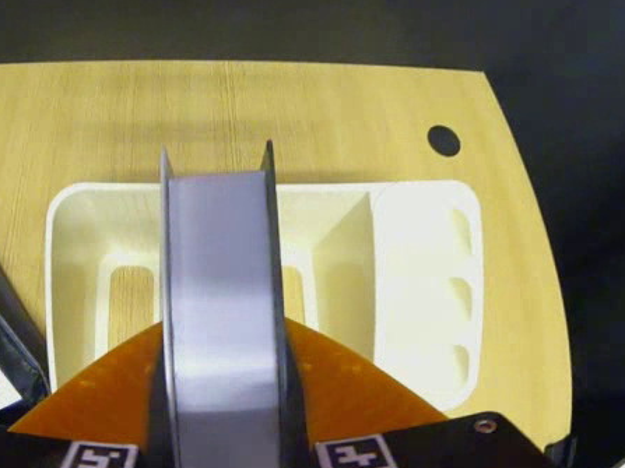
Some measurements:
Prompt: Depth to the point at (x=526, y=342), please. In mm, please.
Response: 541 millimetres

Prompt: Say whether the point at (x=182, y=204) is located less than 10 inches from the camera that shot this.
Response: Yes

